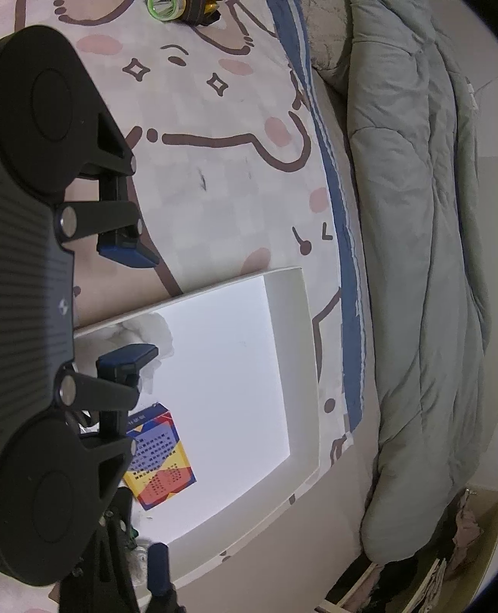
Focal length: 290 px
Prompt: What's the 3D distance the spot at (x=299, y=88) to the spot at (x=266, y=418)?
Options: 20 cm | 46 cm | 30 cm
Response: 46 cm

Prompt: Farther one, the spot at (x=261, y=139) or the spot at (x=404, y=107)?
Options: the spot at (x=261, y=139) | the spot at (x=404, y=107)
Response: the spot at (x=404, y=107)

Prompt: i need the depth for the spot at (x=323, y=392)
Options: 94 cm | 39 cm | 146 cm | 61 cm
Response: 39 cm

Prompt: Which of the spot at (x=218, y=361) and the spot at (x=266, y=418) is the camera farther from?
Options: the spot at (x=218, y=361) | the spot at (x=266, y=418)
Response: the spot at (x=266, y=418)

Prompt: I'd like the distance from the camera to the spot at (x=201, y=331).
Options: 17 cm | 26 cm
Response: 26 cm

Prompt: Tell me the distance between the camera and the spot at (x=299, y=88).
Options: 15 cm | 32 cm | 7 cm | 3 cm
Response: 32 cm

